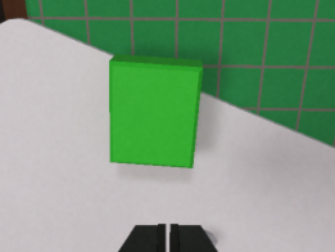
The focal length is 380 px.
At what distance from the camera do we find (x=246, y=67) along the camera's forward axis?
137 millimetres

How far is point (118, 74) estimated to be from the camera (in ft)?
0.397

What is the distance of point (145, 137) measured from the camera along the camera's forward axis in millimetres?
128

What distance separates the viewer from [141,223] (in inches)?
6.18

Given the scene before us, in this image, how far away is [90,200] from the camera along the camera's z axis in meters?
0.154

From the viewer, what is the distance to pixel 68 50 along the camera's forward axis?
0.135 m

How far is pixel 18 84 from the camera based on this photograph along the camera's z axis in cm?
14.0
